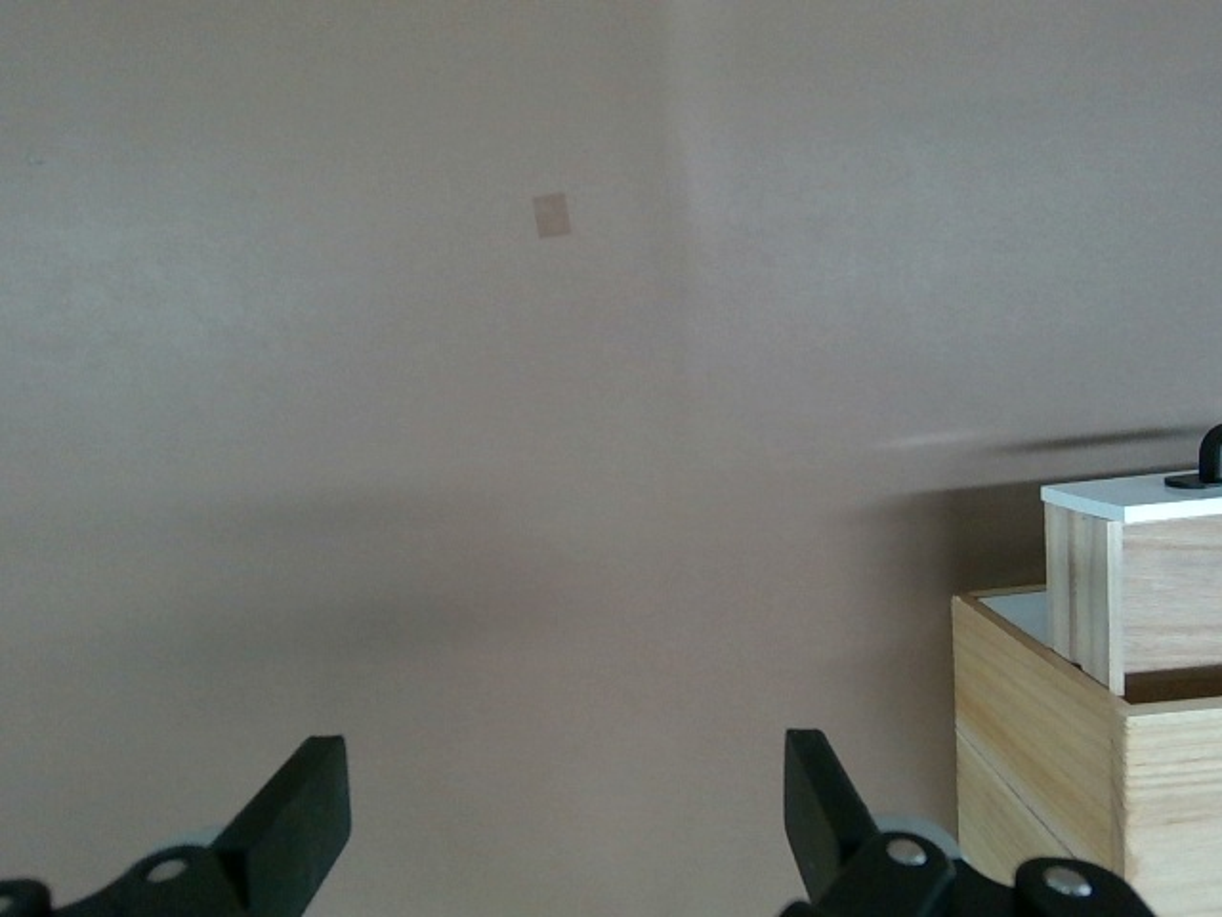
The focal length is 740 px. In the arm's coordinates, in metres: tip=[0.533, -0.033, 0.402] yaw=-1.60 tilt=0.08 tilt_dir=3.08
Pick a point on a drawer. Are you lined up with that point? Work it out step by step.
Drawer: pixel (1140, 583)
Where the gripper would land: (604, 461)
Error right in the picture ≈ 0.328 m
Error up in the picture ≈ -0.062 m
Picture right, in the arm's axes = (cos(yaw), sin(yaw)) = (cos(-1.60), sin(-1.60)) = (-0.029, -1.000)
Picture up, in the arm's axes = (-sin(yaw), cos(yaw)) = (1.000, -0.029)
Move = error right × picture right + error up × picture up = 0.328 × (-0.029, -1.000) + (-0.062) × (1.000, -0.029) = (-0.072, -0.326) m
Goal = tip + move = (0.533, -0.033) + (-0.072, -0.326) = (0.461, -0.359) m
Distance to move = √((-0.072)² + (-0.326)²) = 0.334 m
Lined up (within 0.02 m)? 0.334 ≥ 0.02, so no
